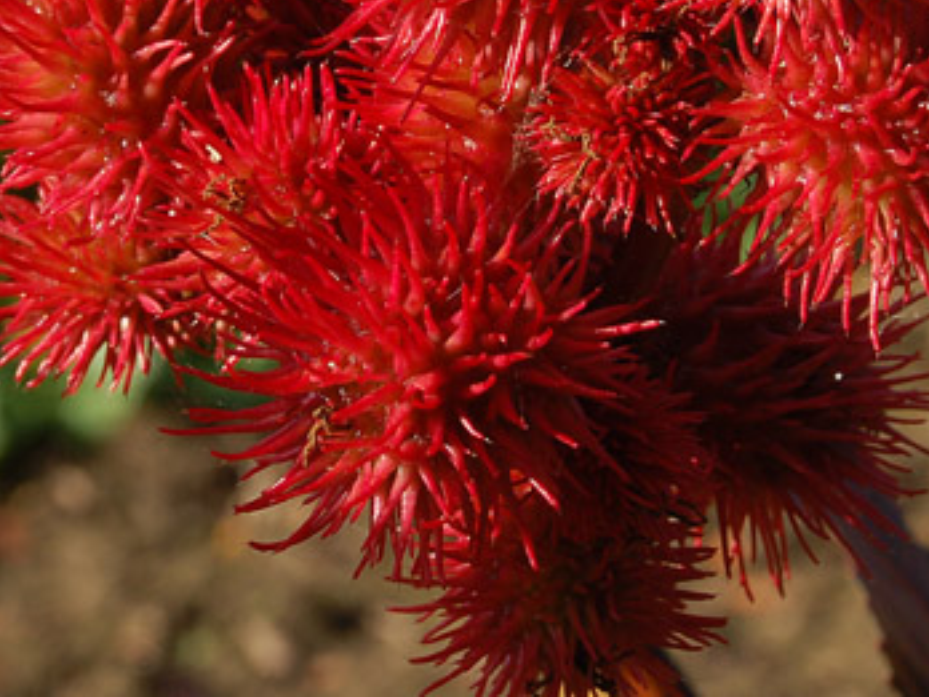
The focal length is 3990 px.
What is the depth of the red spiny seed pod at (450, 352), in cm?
27.6
